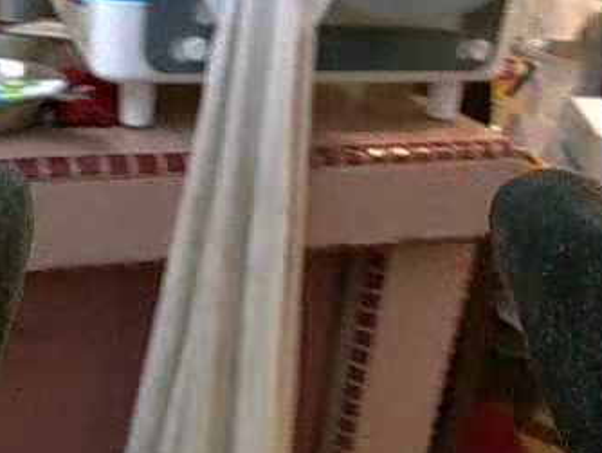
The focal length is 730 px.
Query: distance from camera to the spot at 6,304? Measure in cm. Roughly is fine.
Result: approximately 9 centimeters
Query: Depth reading at the spot at 559,47? Measure in cm. Roughly is fine.
Result: approximately 124 centimeters
Query: Depth estimate for the spot at 274,342, please. Measure in cm. Roughly is fine.
Result: approximately 50 centimeters
Query: Work out how far the spot at 419,27 is from the camera's viewpoint. Measure in cm. Roughly is fine.
Result: approximately 52 centimeters
